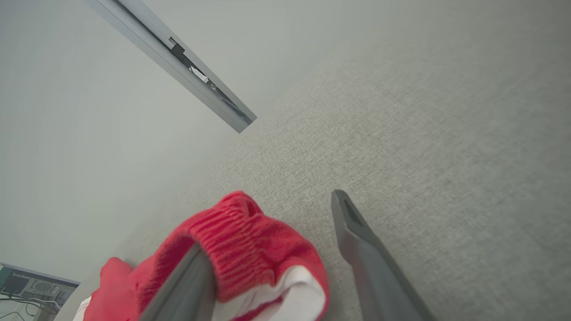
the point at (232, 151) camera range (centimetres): 27.6
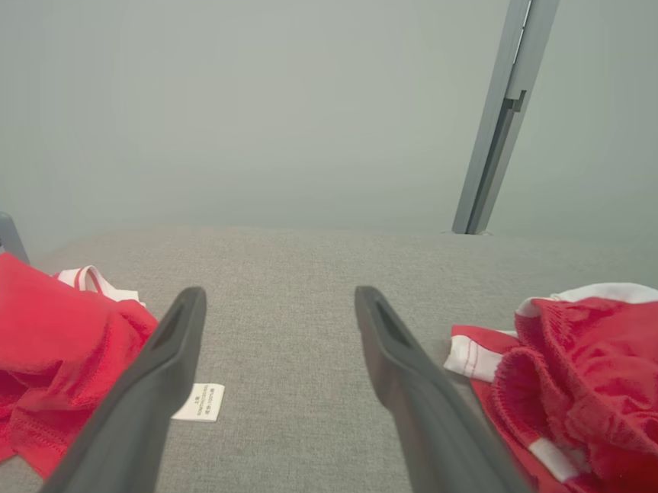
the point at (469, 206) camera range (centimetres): 76.9
